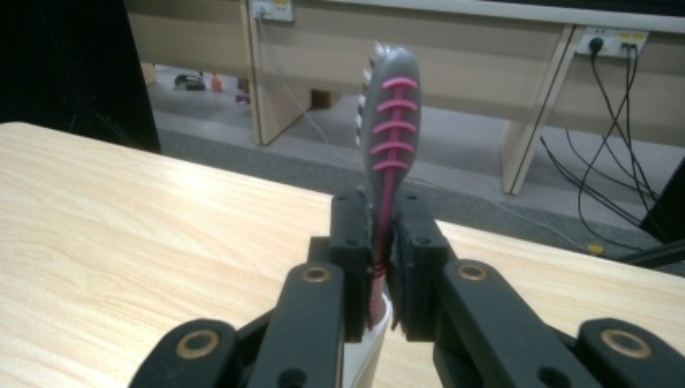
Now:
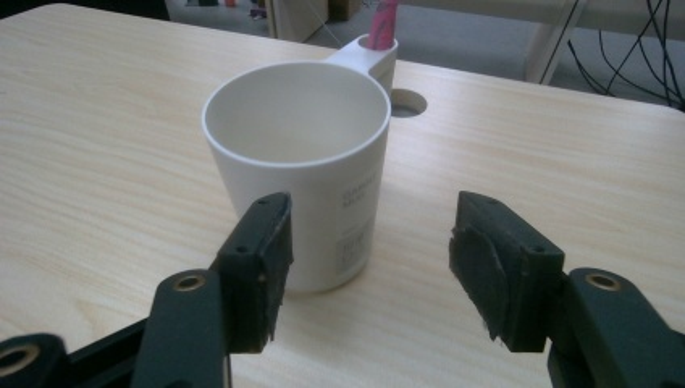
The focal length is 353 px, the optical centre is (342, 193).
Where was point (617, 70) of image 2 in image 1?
[590, 164]
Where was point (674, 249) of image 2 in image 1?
out of view
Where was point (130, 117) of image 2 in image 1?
[51, 300]
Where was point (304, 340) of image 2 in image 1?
out of view
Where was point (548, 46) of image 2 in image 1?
[522, 141]
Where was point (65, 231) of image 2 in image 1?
out of view
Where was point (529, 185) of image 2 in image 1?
out of view
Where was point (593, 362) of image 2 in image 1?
on the gripper
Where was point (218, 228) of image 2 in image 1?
out of view
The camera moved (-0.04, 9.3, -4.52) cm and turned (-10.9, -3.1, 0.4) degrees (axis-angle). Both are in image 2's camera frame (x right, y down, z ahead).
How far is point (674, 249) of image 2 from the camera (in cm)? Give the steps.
In image 1: out of view, so can't triangulate
Depth: about 21.2 cm
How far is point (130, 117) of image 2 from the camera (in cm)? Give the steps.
In image 1: (51, 300)
Lens distortion: small
Without the rotation = (51, 300) rotated by (10.9, 3.1, -0.4) degrees = (92, 229)
Parallax in y = 229 - 117 = 112 px
Pixels from centre = 229 - 193 = 36 px
Depth = (focal length * move down - pixels from centre * move ahead) / parallax = (353 * 9.3 - 36 * (-4.52)) / 112 = (3282.9 - (-162.72)) / 112 = 3445.62 / 112 = 30.8 cm
